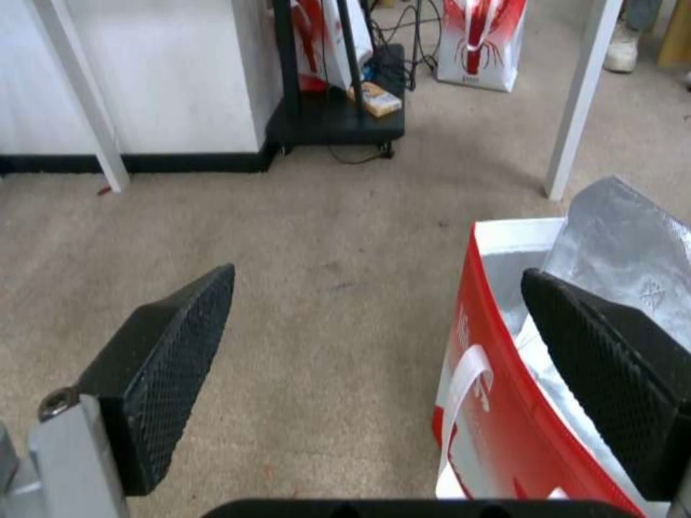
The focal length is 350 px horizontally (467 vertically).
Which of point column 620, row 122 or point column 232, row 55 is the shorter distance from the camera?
point column 232, row 55
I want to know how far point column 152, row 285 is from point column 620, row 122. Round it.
about 140 cm
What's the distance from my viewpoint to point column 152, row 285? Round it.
about 76 cm
